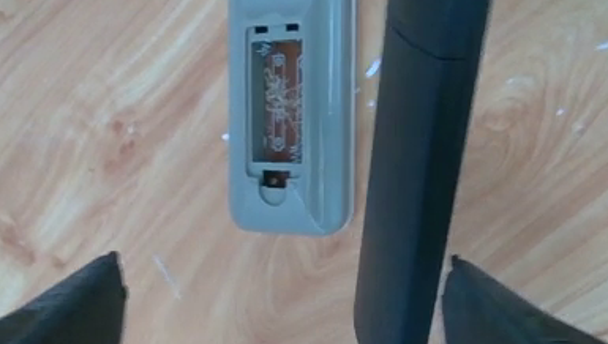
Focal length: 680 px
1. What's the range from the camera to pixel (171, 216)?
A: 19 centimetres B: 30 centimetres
B
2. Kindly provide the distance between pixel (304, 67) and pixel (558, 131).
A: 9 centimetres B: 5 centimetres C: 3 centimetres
A
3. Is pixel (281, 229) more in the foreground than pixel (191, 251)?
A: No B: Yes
B
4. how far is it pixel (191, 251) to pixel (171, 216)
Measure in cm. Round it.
2 centimetres.
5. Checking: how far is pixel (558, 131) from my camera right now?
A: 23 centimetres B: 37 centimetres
A
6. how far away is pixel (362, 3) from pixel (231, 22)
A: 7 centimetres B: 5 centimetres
B
